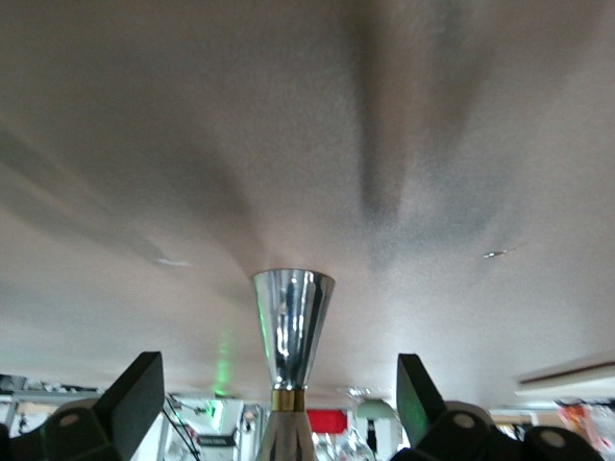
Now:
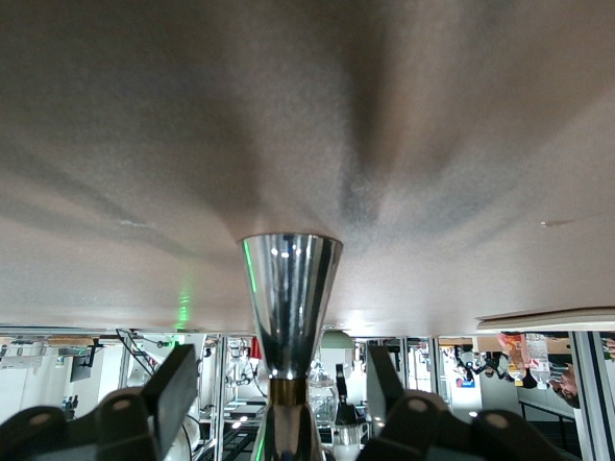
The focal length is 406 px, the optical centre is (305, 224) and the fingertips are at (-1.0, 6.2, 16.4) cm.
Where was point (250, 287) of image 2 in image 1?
[258, 316]
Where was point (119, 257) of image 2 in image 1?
[156, 296]
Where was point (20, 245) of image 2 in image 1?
[70, 282]
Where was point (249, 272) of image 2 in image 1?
[257, 302]
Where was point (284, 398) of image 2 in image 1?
[283, 405]
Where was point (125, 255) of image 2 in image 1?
[161, 294]
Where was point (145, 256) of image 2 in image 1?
[179, 295]
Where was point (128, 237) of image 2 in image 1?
[162, 274]
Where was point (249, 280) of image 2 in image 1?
[257, 309]
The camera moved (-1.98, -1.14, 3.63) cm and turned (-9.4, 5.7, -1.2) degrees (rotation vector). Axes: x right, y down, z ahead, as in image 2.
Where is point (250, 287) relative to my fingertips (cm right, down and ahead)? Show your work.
Same point in image 1: (258, 316)
Lens distortion: small
Without the rotation = (258, 316) rotated by (9.4, -5.7, 1.2) degrees = (217, 247)
Disparity in y = 247 − 287 = -40 px
Pixels from centre = 247 − 224 = 23 px
Depth = (focal length × move down − pixels from centre × move ahead) ÷ disparity = (406 × (-1.14) − 23 × 3.63) ÷ (-40) = (-462.84 − 83.49) ÷ (-40) = -546.33 ÷ (-40) = 13.7 cm
Right of the camera = (x − centre x) × depth ÷ focal length = (250 − 305) × 13.7 ÷ 406 = -1.9 cm
Down from the camera = (y − centre y) × depth ÷ focal length = (287 − 224) × 13.7 ÷ 406 = 2.1 cm
Offset = (right, down, depth) − fingertips = (-1.9, 2.1, 13.7) − (-1.0, 6.2, 16.4) = (-0.9, -4.1, -2.7) cm
Between the fingers? no
